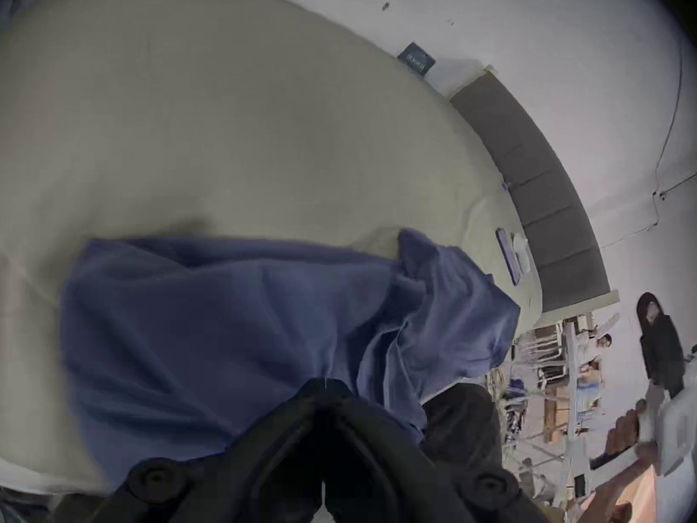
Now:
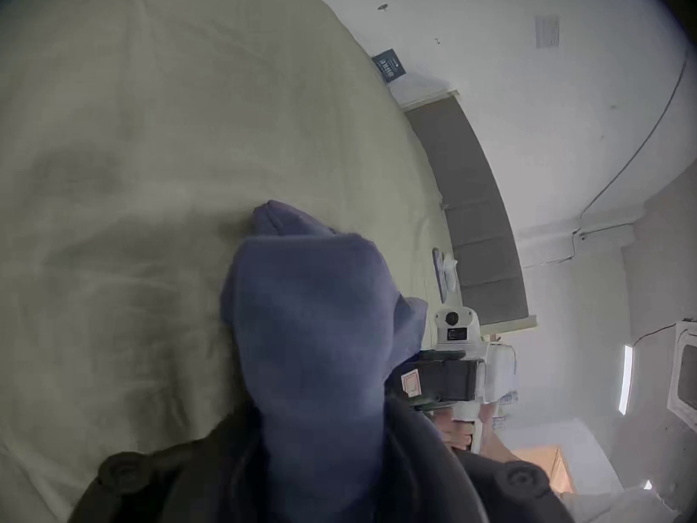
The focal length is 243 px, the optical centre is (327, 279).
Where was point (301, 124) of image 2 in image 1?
[306, 141]
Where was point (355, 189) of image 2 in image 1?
[371, 180]
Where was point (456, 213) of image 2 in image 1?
[521, 190]
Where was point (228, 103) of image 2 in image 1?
[241, 144]
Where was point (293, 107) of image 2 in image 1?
[298, 130]
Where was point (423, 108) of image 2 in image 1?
[465, 91]
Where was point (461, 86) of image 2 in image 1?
[492, 60]
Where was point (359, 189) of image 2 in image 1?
[376, 180]
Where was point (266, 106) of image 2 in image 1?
[272, 136]
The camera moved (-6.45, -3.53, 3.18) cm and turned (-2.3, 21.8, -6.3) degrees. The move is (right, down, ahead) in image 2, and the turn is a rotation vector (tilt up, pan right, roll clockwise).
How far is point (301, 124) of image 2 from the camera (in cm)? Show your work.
Same point in image 1: (306, 141)
Lens distortion: too large to triangulate
Depth ≈ 16.1 cm
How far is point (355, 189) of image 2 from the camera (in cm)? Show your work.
Same point in image 1: (371, 180)
Lens distortion: too large to triangulate
Depth ≈ 22.6 cm
